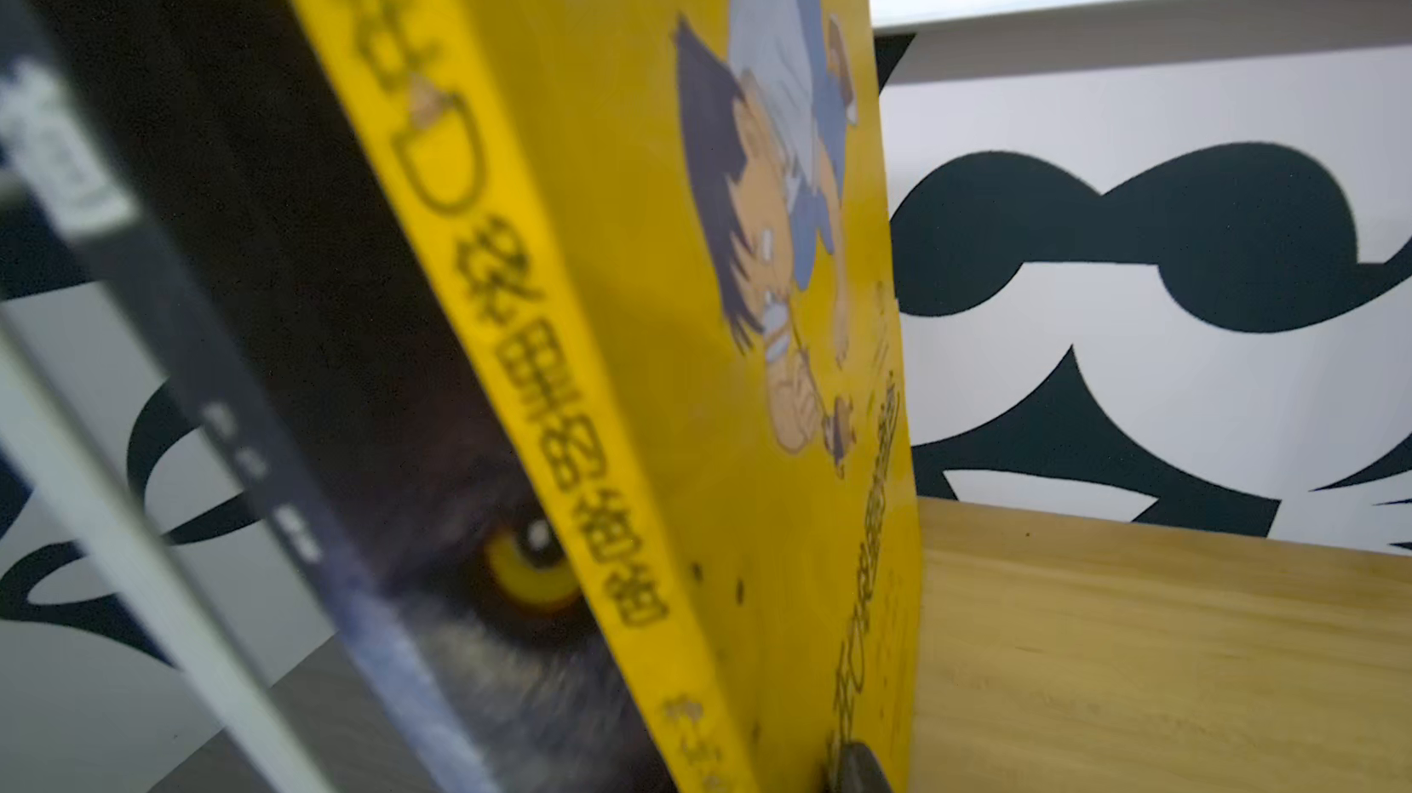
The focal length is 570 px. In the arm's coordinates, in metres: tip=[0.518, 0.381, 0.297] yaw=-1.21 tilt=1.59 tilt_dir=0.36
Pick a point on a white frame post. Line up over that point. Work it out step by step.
White frame post: at (214, 635)
Going straight down, the gripper lands at: (767, 770)
Offset right in the image: about -0.060 m
Offset up in the image: about -0.012 m (measured in the arm's xy plane; from this camera angle, the point appears above the landing spot)
Image right, in the arm's axes = (cos(yaw), sin(yaw)) = (cos(-1.21), sin(-1.21)) = (0.353, -0.936)
Image up, in the arm's axes = (-sin(yaw), cos(yaw)) = (0.936, 0.353)
Move = offset right * image right + offset up * image up = -0.060 * (0.353, -0.936) + (-0.012) * (0.936, 0.353) = (-0.032, 0.052) m
Target = tip + move = (0.518, 0.381) + (-0.032, 0.052) = (0.486, 0.433) m
Distance to move = sqrt((-0.032)^2 + 0.052^2) = 0.061 m
Lined up before moving (within 0.02 m)? 0.061 >= 0.02, so no
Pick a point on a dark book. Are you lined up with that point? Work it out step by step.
Dark book: at (347, 369)
Going straight down, the gripper lands at: (767, 770)
Offset right in the image: about -0.037 m
Offset up in the image: about -0.006 m (measured in the arm's xy plane; from this camera angle, the point appears above the landing spot)
Image right, in the arm's axes = (cos(yaw), sin(yaw)) = (cos(-1.21), sin(-1.21)) = (0.353, -0.936)
Image up, in the arm's axes = (-sin(yaw), cos(yaw)) = (0.936, 0.353)
Move = offset right * image right + offset up * image up = -0.037 * (0.353, -0.936) + (-0.006) * (0.936, 0.353) = (-0.019, 0.033) m
Target = tip + move = (0.518, 0.381) + (-0.019, 0.033) = (0.499, 0.414) m
Distance to move = sqrt((-0.019)^2 + 0.033^2) = 0.038 m
Lined up (within 0.02 m)? 0.038 >= 0.02, so no
